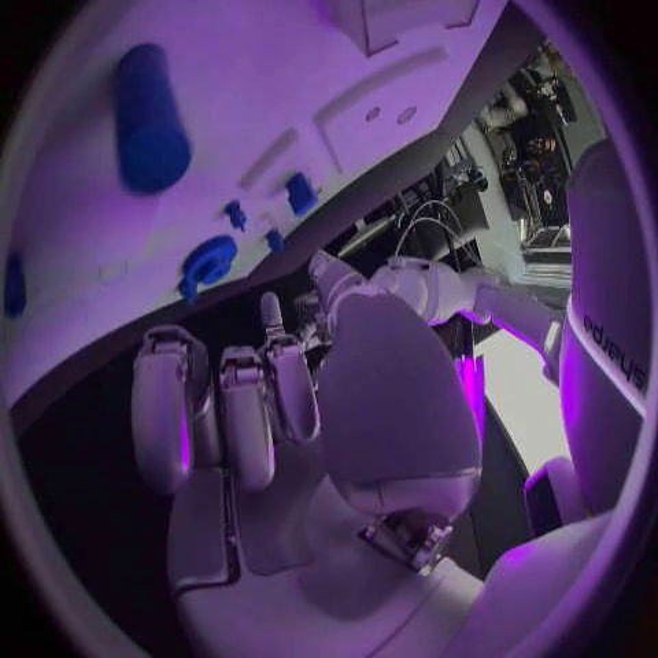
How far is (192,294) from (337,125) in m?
0.197

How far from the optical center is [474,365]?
59.7 centimetres

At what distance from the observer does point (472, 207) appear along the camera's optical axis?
3.278 feet

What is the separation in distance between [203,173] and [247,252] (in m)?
0.174

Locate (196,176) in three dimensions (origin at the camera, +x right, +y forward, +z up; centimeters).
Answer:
(-7.3, 7.7, 7.0)

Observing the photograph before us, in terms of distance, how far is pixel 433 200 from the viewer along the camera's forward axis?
0.565 meters

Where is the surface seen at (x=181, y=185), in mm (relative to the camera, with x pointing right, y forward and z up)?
(-81, 74, 65)

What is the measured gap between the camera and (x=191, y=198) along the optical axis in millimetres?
89

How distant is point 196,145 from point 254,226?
13.5cm

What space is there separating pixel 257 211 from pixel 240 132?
9.8 centimetres

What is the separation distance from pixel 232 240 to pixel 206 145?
0.111m

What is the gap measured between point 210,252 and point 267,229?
0.095 m

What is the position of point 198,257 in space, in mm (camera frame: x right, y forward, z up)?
(-117, 143, 53)

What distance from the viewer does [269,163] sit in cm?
10.7

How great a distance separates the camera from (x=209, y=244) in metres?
0.147

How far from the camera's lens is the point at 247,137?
7.8 centimetres

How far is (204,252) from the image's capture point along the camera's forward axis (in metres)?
0.145

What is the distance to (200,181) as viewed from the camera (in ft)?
0.274
